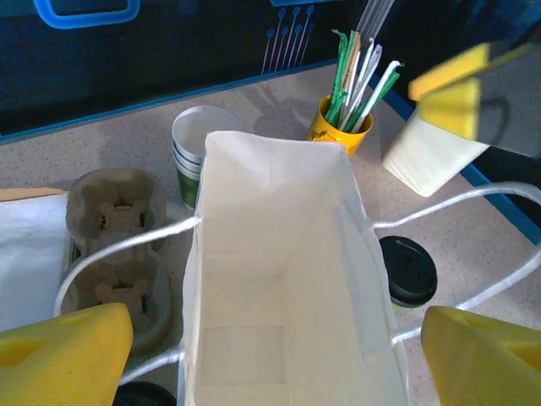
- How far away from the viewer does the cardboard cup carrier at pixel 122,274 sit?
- 14.3 in
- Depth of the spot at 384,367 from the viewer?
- 7.5 in
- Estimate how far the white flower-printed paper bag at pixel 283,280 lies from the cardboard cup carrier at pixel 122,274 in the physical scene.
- 8.1 in
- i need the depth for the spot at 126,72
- 21.8 in
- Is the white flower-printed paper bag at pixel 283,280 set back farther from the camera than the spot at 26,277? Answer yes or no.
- yes
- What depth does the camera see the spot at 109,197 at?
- 16.4 in
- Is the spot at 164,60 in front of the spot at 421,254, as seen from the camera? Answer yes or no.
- no
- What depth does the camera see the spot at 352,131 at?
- 21.7 in
